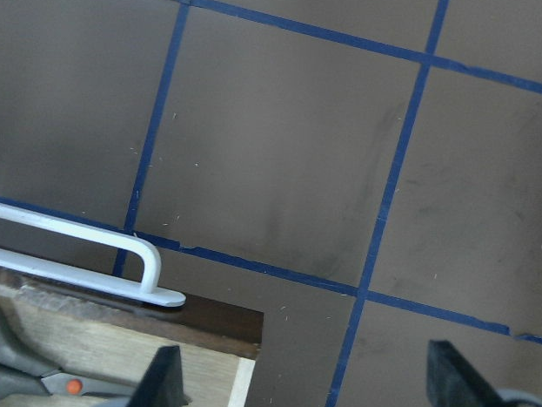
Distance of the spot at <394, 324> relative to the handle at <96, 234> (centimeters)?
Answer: 29.6 cm.
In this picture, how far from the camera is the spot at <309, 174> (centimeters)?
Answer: 39.7 cm.
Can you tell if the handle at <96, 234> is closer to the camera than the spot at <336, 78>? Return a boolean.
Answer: True
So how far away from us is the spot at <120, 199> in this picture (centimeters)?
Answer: 40.3 cm.
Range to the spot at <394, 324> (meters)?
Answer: 0.404 m.
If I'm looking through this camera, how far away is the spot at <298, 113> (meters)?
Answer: 0.394 m.
